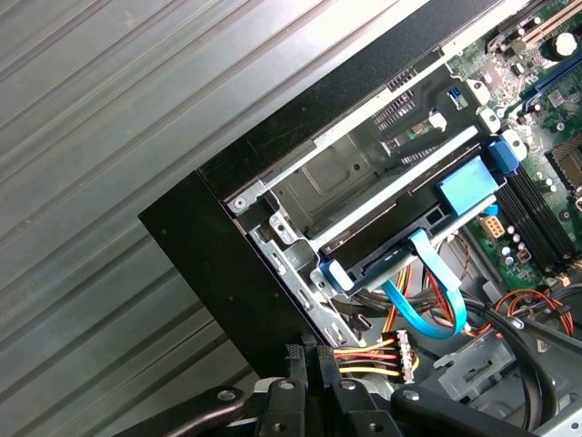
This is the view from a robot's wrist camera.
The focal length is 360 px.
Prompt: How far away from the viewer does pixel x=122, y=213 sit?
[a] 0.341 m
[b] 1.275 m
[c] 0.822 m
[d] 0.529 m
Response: [a] 0.341 m

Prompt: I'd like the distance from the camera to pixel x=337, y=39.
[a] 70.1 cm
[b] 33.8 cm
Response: [b] 33.8 cm

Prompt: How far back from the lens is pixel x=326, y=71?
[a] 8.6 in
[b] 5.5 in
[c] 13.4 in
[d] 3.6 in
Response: [c] 13.4 in

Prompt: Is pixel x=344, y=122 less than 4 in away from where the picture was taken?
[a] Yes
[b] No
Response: [b] No

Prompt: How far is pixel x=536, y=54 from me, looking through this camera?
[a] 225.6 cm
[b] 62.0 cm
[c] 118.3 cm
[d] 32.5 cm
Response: [d] 32.5 cm

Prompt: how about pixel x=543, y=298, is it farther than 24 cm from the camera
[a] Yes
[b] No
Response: [a] Yes

